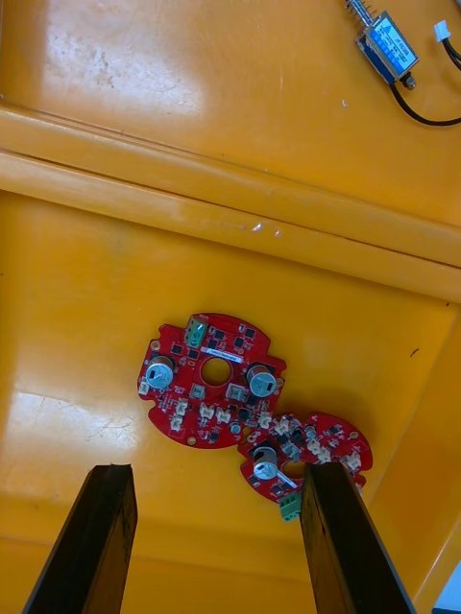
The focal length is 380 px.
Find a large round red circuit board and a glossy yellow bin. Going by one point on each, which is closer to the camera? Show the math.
Large round red circuit board: pixel (187, 408), depth: about 24.5 cm
Glossy yellow bin: pixel (130, 171), depth: about 15.4 cm
Compare the depths: 15.4 < 24.5
Closer: glossy yellow bin
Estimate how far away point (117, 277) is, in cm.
23.2
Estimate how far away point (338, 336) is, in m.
0.248
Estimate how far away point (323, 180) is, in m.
0.218
